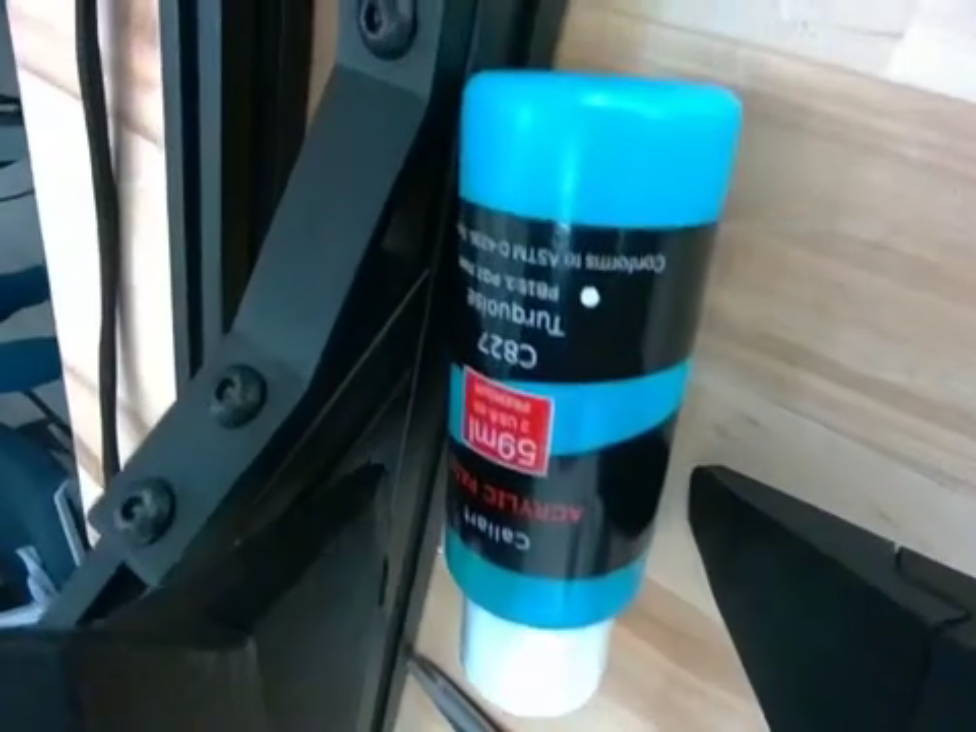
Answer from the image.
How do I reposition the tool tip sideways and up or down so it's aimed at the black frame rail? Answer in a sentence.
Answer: It needs 0.036 m left and 0.025 m up.
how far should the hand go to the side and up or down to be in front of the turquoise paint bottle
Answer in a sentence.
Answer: I'd say 0.002 m right and 0.027 m up.
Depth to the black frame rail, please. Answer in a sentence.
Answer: The black frame rail sits about 0.092 m away.
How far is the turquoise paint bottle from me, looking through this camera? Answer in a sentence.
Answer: The depth is 0.084 m.
